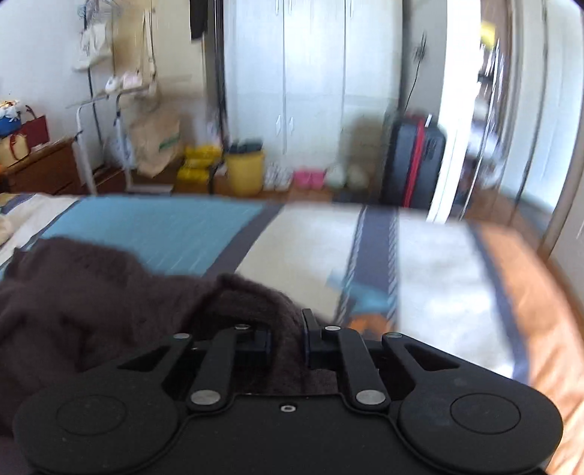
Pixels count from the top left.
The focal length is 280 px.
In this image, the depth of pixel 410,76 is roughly 132cm.
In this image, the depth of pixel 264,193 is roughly 155cm.
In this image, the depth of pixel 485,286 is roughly 29cm.
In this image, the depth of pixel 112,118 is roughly 155cm.
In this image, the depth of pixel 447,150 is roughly 101cm.
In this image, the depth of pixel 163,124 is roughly 139cm.
